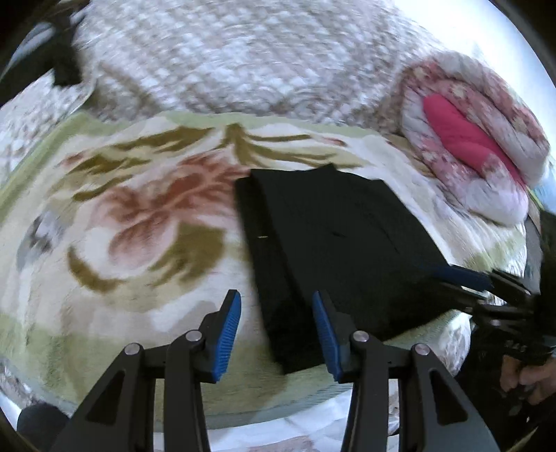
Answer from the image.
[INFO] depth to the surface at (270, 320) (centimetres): 14
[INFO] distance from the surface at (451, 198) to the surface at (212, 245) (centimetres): 49
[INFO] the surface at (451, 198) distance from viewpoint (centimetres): 35
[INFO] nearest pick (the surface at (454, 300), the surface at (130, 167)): surface at (454, 300)
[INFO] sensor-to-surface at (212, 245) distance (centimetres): 18
